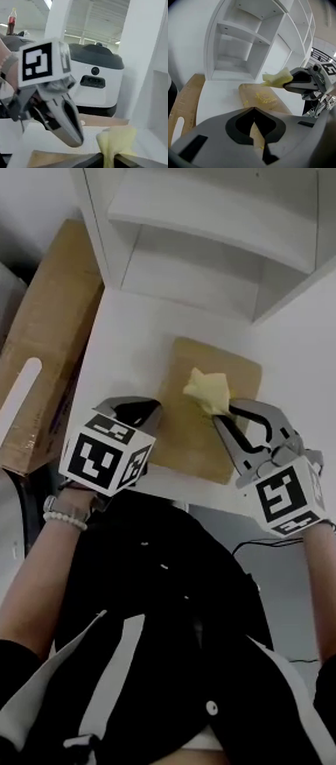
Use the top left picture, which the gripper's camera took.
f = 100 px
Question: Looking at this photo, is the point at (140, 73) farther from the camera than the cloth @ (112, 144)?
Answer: yep

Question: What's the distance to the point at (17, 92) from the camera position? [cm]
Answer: 15.2 cm

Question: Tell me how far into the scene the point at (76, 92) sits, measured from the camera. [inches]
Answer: 27.0 in

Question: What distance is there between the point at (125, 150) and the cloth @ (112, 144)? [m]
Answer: 0.017 m

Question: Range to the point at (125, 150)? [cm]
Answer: 8.7 cm

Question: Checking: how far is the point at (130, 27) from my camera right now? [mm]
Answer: 1094 mm

